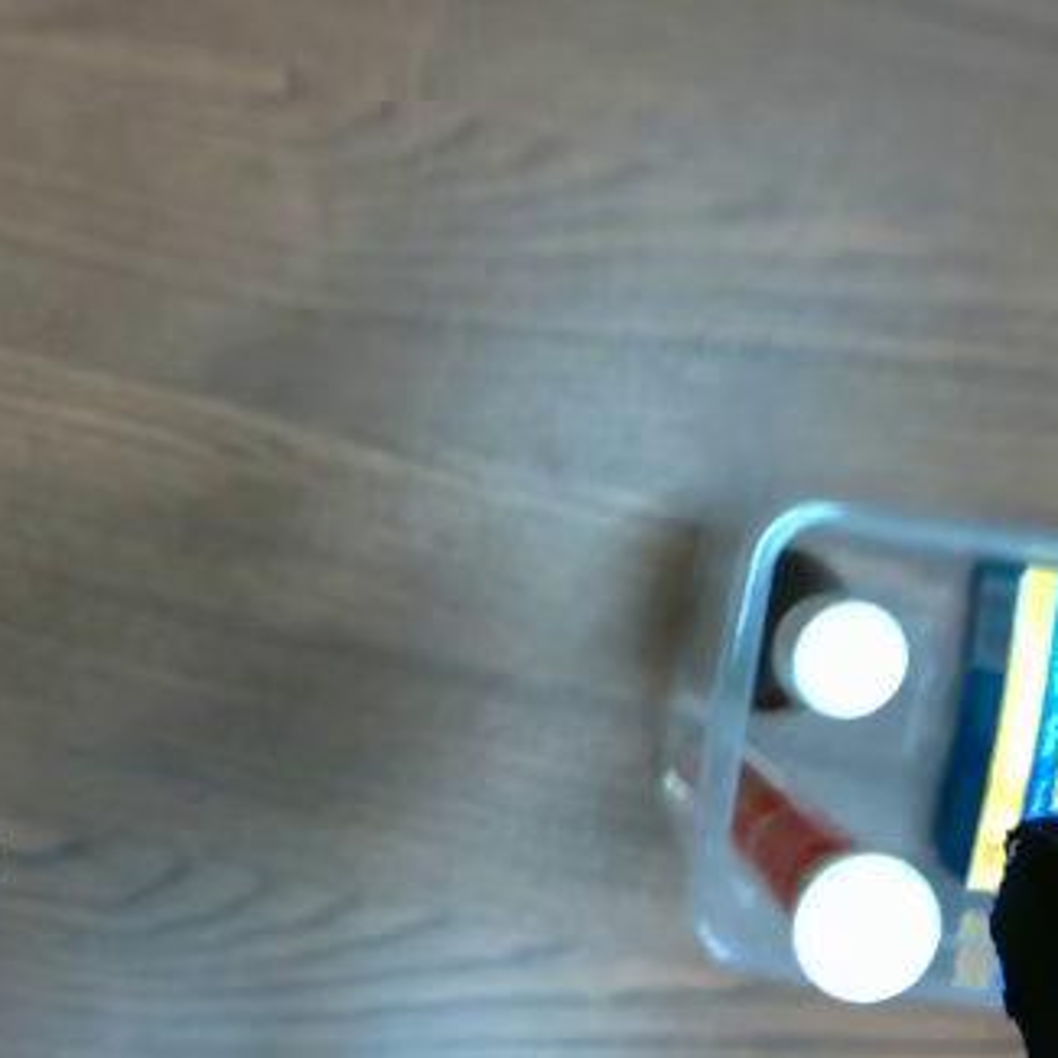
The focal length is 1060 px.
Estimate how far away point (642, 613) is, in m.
0.39
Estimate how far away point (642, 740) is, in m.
0.39
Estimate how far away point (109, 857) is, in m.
0.37
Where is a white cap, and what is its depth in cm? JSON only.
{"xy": [864, 929], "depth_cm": 24.5}
